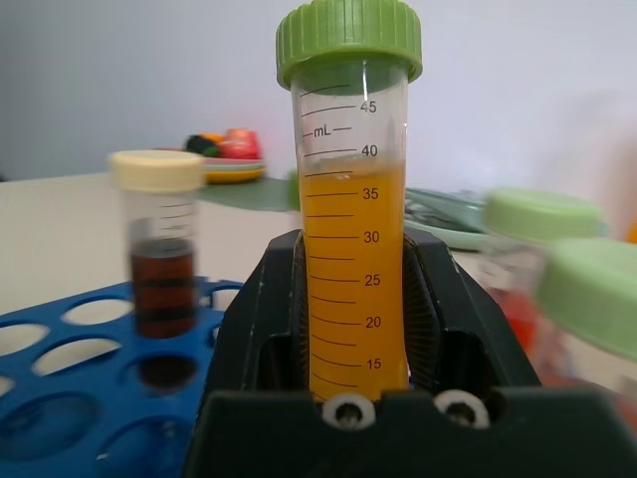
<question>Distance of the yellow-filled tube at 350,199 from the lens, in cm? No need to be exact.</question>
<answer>about 8 centimeters</answer>
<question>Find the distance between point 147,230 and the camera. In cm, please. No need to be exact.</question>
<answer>about 15 centimeters</answer>
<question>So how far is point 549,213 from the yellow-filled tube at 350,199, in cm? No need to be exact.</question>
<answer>about 7 centimeters</answer>
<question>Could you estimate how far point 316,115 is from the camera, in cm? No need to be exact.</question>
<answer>about 8 centimeters</answer>
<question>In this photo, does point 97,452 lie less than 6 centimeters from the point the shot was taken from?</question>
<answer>no</answer>
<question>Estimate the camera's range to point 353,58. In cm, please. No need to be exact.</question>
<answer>about 8 centimeters</answer>
